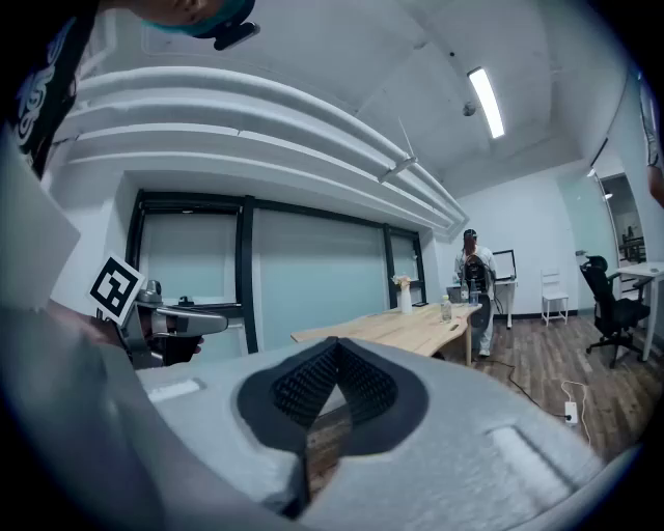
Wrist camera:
At which pixel can you see any table, and how far away, in cm?
Answer: <405, 328>, 87.9 centimetres
what is distance of the surface at <212, 337> to the camera
Answer: about 92.3 centimetres
Depth of the surface at <400, 241> from the viewer?
Answer: about 241.1 centimetres
